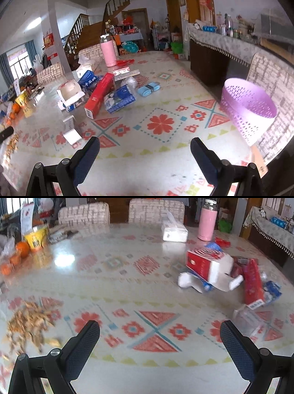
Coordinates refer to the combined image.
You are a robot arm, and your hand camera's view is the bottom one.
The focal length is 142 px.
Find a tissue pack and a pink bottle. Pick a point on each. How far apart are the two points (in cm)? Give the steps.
Tissue pack: at (175, 232), depth ≈ 52.6 cm
Pink bottle: at (207, 223), depth ≈ 54.6 cm
Gap across the image ≈ 15.2 cm
Depth gap = 54.6 − 52.6 = 2.0 cm
Straight-line distance = √(gap across the image² + depth gap²) = √(15.2² + 2.0²) = 15.3 cm
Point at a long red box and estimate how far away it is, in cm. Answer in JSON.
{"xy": [253, 283], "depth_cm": 28.6}
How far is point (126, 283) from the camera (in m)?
0.325
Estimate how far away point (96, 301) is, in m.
0.269
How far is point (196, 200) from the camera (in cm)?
384.2
